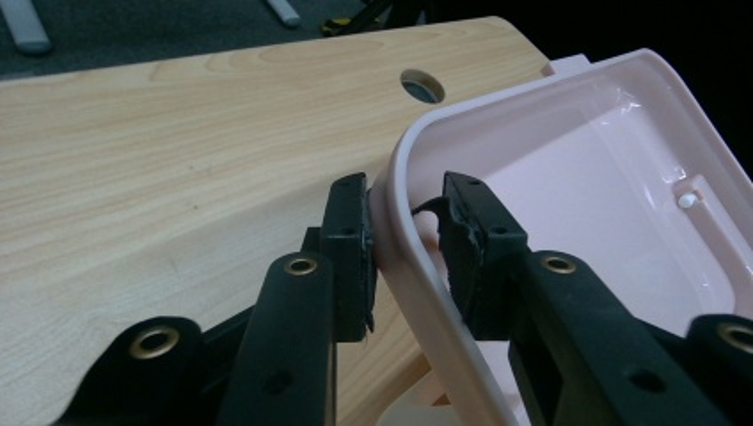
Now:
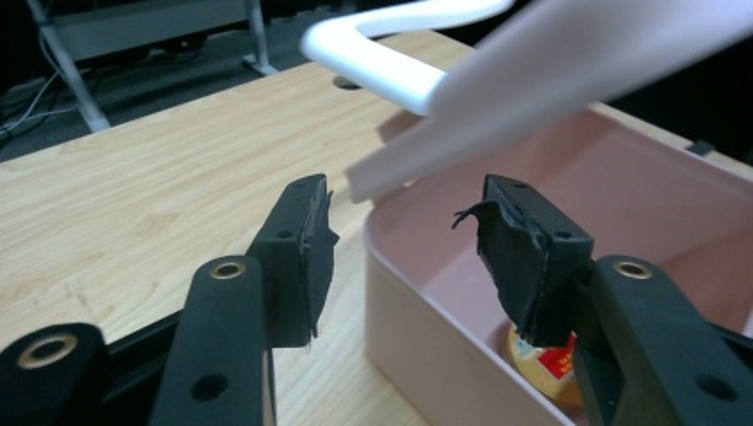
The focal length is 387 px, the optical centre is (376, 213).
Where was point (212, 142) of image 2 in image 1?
[219, 159]
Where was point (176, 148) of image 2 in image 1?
[156, 158]
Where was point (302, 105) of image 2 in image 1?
[360, 114]
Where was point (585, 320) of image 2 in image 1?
on the gripper
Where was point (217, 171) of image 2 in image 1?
[227, 227]
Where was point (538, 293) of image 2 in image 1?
on the gripper
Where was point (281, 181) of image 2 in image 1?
hidden
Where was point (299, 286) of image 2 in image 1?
on the gripper
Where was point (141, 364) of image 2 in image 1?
on the gripper
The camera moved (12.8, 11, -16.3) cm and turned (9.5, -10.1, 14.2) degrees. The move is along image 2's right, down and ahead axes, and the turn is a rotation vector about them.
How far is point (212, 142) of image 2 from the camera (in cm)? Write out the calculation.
In image 1: (219, 159)
Lens distortion: small
Without the rotation = (219, 159) rotated by (-9.5, 10.1, -14.2) degrees = (293, 254)
Shift in y = 254 - 142 = 112 px
Pixels from centre = 254 - 213 = 41 px
Depth = (focal length · move down - pixels from centre · move ahead) / shift = (387 · 11 - 41 · (-16.3)) / 112 = (4257 - (-668.3)) / 112 = 4925.3 / 112 = 44.0 cm
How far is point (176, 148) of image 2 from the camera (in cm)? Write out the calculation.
In image 1: (156, 158)
Lens distortion: small
Without the rotation = (156, 158) rotated by (-9.5, 10.1, -14.2) degrees = (240, 267)
Shift in y = 267 - 148 = 119 px
Pixels from centre = 267 - 213 = 54 px
Depth = (focal length · move down - pixels from centre · move ahead) / shift = (387 · 11 - 54 · (-16.3)) / 119 = (4257 - (-880.2)) / 119 = 5137.2 / 119 = 43.2 cm
